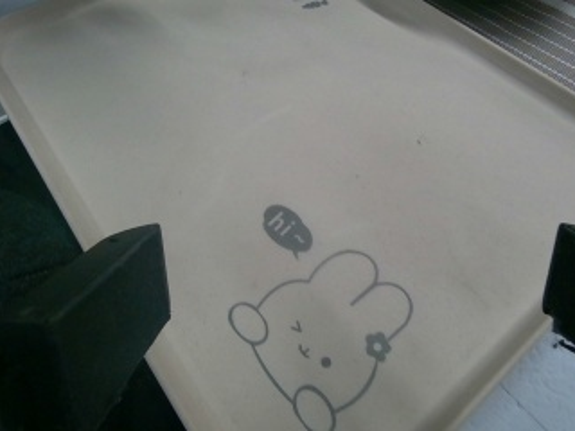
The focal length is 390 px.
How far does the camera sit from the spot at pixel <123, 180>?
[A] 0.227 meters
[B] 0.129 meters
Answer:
A
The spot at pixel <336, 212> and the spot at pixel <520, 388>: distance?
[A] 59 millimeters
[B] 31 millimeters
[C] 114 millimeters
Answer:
C
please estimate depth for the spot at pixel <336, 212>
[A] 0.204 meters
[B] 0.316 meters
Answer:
A
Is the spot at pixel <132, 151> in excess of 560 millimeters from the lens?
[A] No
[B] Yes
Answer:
A
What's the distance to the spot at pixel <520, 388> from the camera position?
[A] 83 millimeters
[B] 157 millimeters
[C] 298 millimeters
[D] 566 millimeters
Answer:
B
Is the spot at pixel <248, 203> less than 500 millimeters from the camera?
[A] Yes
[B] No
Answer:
A
